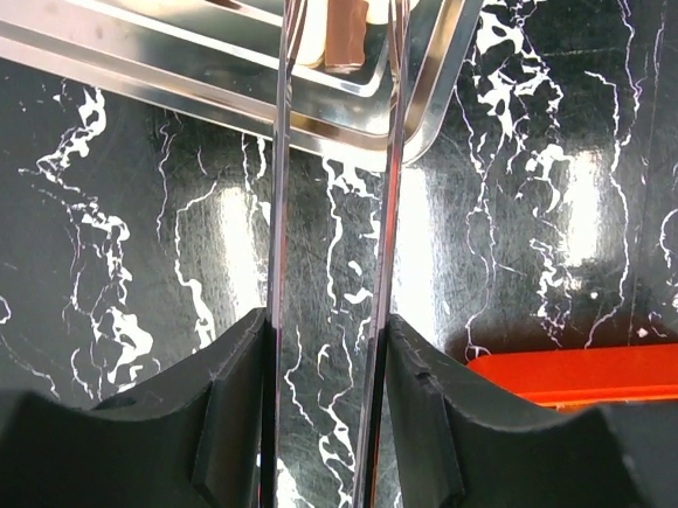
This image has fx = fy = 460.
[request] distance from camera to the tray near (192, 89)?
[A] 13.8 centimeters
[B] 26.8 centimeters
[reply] B
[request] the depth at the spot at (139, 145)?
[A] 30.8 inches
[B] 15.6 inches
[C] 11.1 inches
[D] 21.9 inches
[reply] C
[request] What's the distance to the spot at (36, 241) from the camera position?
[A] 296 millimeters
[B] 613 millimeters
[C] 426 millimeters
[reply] A
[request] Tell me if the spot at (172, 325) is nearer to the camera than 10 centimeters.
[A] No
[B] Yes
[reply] A
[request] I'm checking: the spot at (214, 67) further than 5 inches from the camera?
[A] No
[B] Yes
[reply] B
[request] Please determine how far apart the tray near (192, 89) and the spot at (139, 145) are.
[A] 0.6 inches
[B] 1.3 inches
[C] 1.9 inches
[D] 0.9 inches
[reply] C
